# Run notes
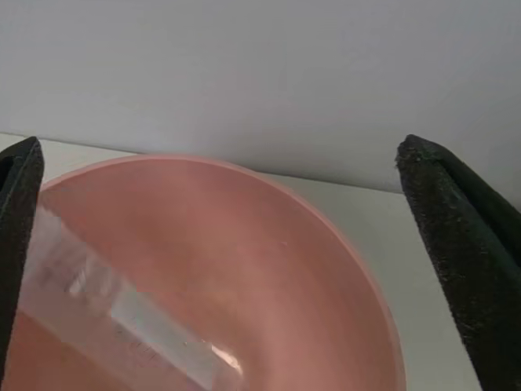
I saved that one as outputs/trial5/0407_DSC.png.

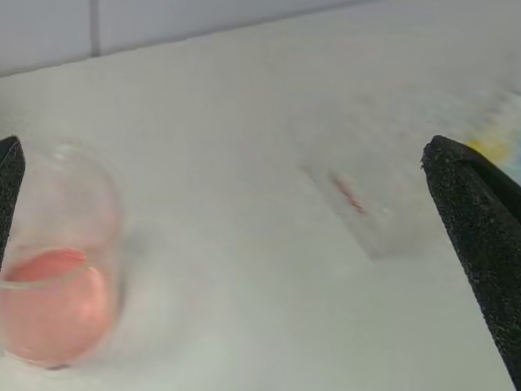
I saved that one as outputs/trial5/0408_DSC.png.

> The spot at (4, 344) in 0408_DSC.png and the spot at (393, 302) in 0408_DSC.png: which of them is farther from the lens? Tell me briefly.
Probably the spot at (393, 302) in 0408_DSC.png.
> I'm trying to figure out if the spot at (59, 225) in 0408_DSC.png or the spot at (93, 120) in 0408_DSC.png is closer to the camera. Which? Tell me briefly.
Looks like the spot at (59, 225) in 0408_DSC.png.
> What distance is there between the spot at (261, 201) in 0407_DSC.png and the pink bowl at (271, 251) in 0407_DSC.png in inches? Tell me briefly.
Looks like 0.9 inches.
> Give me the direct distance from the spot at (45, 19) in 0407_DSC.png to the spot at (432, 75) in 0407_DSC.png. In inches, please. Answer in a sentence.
That's roughly 7.3 inches.
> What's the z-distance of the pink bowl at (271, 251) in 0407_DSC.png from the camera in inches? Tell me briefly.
Roughly 8.5 inches from the viewpoint.
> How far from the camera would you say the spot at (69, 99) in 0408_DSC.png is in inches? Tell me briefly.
Somewhere near 15.4 inches.
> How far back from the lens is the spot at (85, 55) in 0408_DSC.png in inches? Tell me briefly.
Maybe 16.7 inches.
